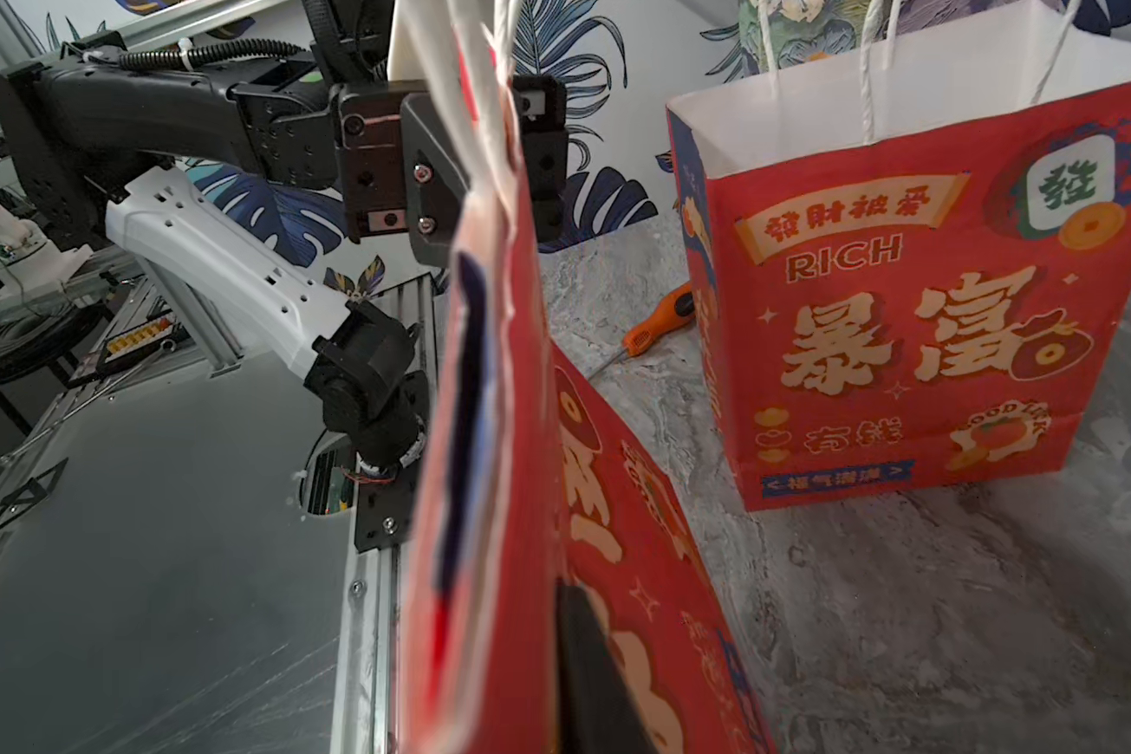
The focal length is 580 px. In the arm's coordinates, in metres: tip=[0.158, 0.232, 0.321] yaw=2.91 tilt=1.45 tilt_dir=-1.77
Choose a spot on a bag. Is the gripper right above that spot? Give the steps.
Bag: at (915, 267)
Where the gripper would land: (532, 622)
Offset right in the image ≈ 0.183 m
Offset up in the image ≈ 0.217 m
Image right, in the arm's axes = (cos(yaw), sin(yaw)) = (cos(2.91), sin(2.91)) = (-0.973, 0.230)
Image up, in the arm's axes = (-sin(yaw), cos(yaw)) = (-0.230, -0.973)
Move = offset right * image right + offset up * image up = 0.183 * (-0.973, 0.230) + 0.217 * (-0.230, -0.973) = (-0.228, -0.169) m
Target = tip + move = (0.158, 0.232) + (-0.228, -0.169) = (-0.070, 0.063) m
Length of the move = sqrt((-0.228)^2 + (-0.169)^2) = 0.284 m
Lined up (within 0.02 m)? 0.284 >= 0.02, so no
